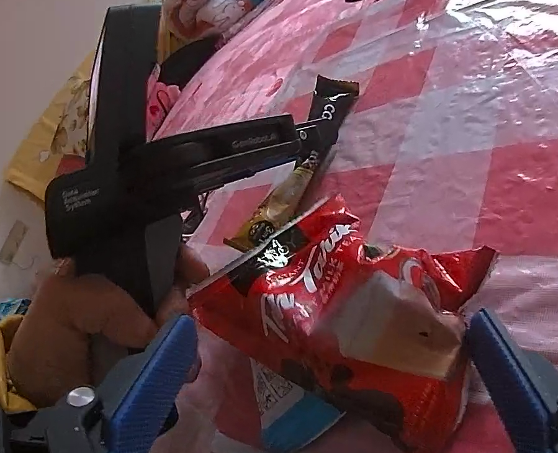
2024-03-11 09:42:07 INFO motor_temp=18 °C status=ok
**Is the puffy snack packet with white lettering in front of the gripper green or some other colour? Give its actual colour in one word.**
Red

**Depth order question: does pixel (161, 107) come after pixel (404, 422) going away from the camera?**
Yes.

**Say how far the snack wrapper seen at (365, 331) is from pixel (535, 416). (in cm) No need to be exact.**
Around 6 centimeters, point to point.

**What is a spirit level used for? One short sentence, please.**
A spirit level is used to check whether a surface is perfectly horizontal or vertical.

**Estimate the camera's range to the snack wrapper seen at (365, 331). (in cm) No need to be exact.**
I'd say 11 centimeters.

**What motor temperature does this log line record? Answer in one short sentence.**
The recorded motor temperature is 18 °C.

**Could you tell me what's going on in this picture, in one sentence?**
A gripper with blue pads is positioned around a shiny snack packet on a checked tablecloth, with a slim sachet nearby and a hand holding a black device on the left.

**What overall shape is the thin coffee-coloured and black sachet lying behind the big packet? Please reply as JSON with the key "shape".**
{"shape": "long narrow stick"}

